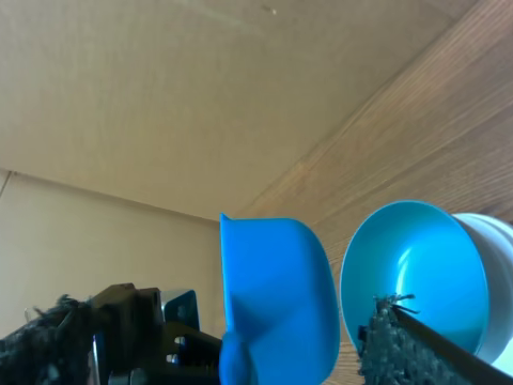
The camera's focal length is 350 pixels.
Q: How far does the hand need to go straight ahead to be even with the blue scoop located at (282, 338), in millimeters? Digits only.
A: 28
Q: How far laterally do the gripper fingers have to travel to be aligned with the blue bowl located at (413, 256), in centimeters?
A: 19.8 to the right
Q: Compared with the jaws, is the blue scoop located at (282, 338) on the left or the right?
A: right
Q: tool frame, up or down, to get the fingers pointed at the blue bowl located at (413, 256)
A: down
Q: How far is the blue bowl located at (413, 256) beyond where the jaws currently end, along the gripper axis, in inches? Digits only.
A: 9.7
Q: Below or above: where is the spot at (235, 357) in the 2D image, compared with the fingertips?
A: below
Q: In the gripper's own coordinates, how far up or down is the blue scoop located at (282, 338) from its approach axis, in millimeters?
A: 38 down
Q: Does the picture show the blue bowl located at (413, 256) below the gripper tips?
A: no
